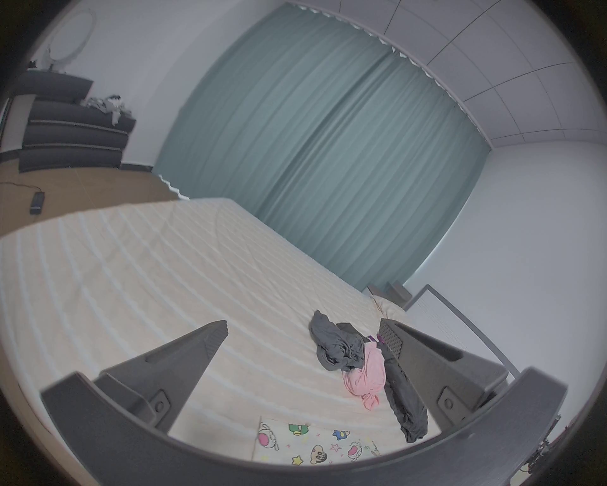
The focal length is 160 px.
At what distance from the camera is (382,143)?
1332 millimetres

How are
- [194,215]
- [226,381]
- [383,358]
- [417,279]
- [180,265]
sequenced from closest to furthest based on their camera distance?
[226,381] < [180,265] < [383,358] < [194,215] < [417,279]

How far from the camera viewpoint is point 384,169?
1.399 meters

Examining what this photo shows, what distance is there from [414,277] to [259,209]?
1857 millimetres

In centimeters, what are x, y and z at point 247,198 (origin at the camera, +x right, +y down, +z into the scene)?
(-54.5, -44.5, 156.1)

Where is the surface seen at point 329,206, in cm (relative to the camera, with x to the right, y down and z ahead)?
(25.7, -34.6, 153.0)

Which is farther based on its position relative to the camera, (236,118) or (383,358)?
(236,118)

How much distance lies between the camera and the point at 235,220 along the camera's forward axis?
0.981 meters

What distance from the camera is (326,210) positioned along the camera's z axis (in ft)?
5.058

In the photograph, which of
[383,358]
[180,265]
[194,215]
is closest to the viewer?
[180,265]

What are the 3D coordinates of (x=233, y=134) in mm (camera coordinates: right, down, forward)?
(-694, -1094, 1395)

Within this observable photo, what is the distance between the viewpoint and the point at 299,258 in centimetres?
115.6

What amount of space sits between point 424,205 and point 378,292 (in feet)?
3.557

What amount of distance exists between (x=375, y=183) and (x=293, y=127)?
946mm

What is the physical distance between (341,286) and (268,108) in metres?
1.765

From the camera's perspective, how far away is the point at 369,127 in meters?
1.299

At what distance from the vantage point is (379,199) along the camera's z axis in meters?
1.481

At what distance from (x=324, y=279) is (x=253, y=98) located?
1.822m

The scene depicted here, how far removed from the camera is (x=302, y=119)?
1.325 m

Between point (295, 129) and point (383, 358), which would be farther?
point (295, 129)

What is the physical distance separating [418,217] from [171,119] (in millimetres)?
2945

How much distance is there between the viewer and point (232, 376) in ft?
0.911

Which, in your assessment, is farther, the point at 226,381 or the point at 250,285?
the point at 250,285
